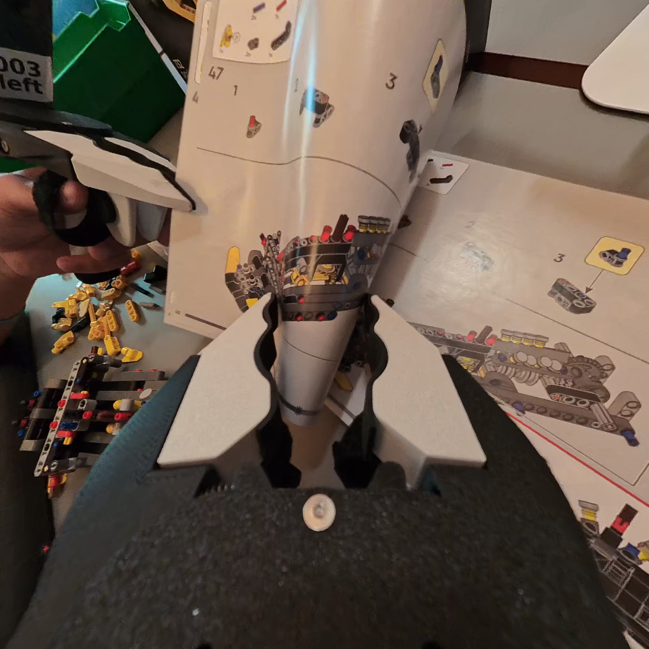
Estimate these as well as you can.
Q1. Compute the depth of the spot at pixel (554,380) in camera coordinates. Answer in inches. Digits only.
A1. 5.2

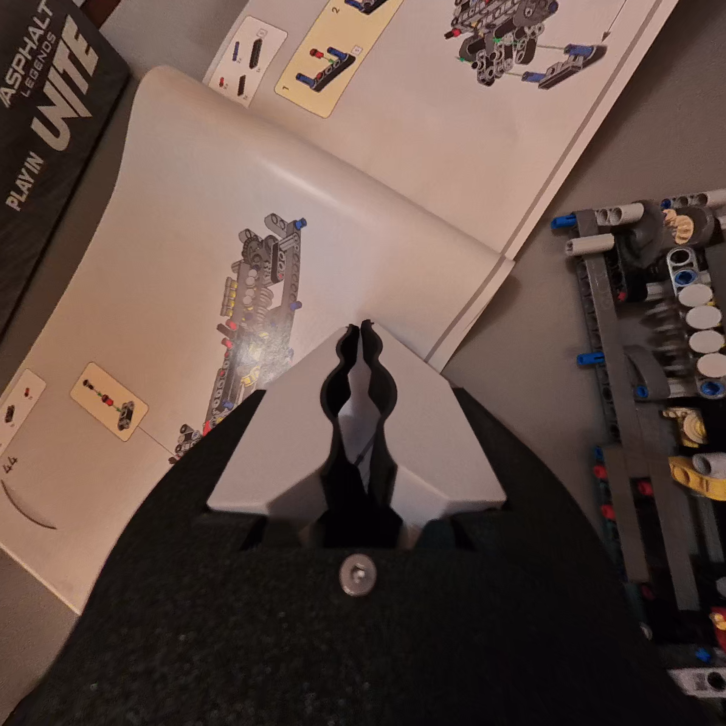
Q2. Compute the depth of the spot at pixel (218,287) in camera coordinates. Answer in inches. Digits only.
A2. 6.3

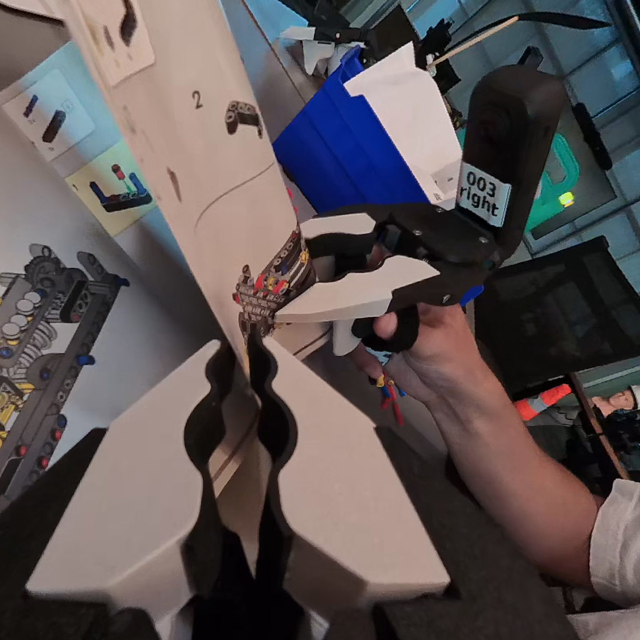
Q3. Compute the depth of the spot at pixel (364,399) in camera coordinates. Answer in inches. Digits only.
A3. 15.3

